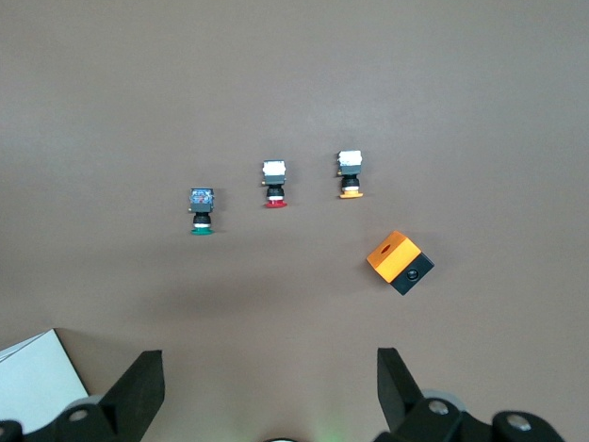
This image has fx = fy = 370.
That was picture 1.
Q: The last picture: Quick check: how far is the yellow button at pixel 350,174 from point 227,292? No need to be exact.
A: 12 inches
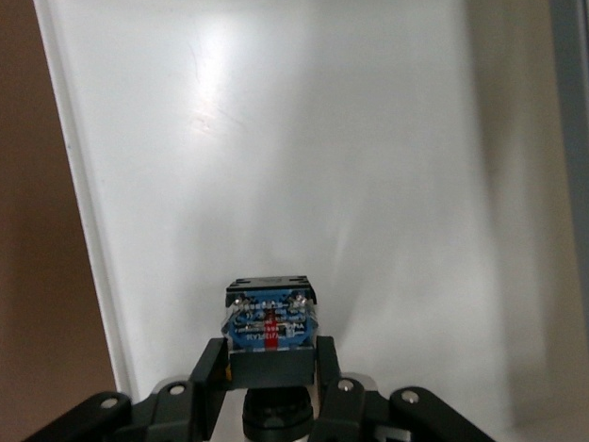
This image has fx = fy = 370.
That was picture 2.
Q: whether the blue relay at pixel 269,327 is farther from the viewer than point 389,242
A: No
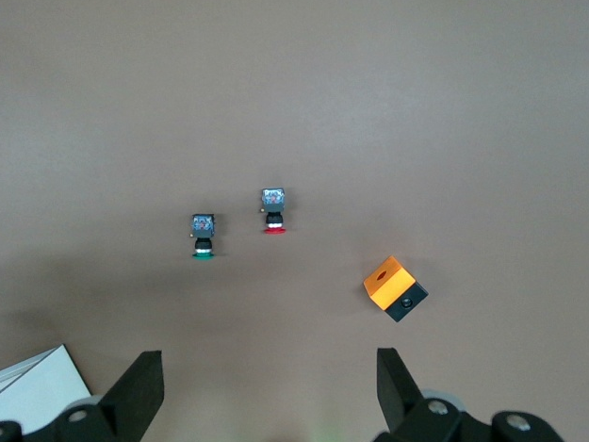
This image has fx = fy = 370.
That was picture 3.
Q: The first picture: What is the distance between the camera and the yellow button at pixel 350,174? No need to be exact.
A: 24 inches
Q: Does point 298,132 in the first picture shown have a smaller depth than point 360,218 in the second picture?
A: No
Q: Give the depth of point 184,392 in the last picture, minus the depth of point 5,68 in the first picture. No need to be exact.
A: 4 inches
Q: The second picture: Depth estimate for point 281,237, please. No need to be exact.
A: 10 inches
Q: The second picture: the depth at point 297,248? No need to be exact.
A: 10 inches
